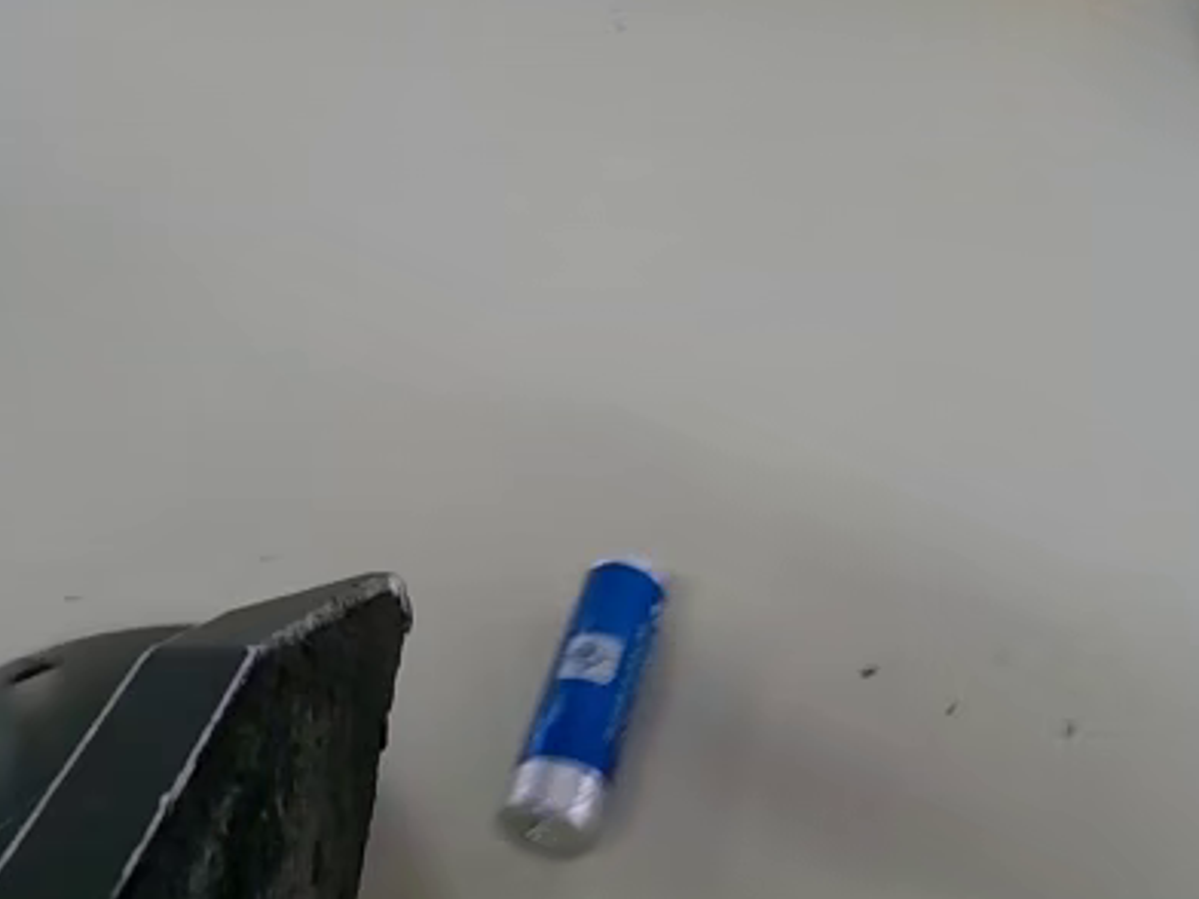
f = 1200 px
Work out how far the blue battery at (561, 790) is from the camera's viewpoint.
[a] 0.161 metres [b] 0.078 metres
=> a
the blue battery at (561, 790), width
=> 0.012 metres
